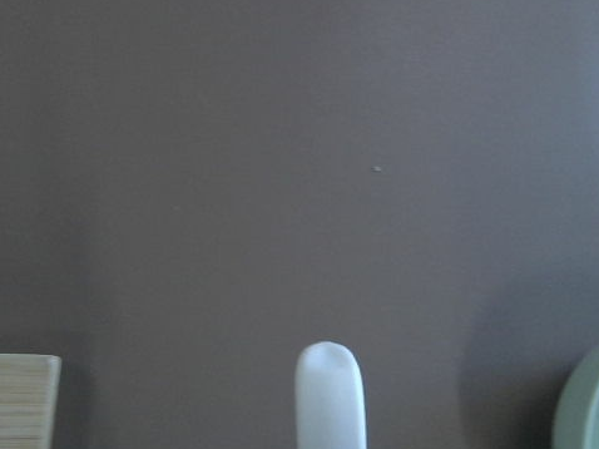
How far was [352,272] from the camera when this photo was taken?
0.980 ft

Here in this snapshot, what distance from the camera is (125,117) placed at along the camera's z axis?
0.289 m

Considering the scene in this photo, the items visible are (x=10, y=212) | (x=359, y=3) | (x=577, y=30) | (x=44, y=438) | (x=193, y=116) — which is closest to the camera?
(x=44, y=438)

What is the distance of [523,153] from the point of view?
33.4cm

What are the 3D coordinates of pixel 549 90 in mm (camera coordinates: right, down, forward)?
(147, -78, 345)

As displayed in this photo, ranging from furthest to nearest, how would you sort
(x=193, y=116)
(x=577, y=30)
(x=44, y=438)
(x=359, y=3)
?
1. (x=577, y=30)
2. (x=359, y=3)
3. (x=193, y=116)
4. (x=44, y=438)

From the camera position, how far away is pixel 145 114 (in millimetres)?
291

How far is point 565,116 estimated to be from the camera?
13.56 inches

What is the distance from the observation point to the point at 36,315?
0.872 ft

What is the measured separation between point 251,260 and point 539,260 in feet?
0.526

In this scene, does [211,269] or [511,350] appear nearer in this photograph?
[211,269]

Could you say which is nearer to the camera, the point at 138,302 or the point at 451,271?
the point at 138,302

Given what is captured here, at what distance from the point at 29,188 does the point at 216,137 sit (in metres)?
0.092

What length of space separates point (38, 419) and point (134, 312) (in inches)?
2.37

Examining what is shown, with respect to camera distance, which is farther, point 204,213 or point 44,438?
point 204,213

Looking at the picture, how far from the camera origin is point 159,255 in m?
0.281

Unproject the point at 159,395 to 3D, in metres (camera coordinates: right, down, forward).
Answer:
(-0.065, 0.079, 0.269)

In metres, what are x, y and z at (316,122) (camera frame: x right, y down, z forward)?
(0.009, -0.054, 0.309)

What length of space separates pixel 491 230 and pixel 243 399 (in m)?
0.160

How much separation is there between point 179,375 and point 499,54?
0.826ft

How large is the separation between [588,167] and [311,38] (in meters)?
0.177

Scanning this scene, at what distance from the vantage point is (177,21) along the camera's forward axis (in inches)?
11.92

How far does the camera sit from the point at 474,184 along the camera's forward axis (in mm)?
323
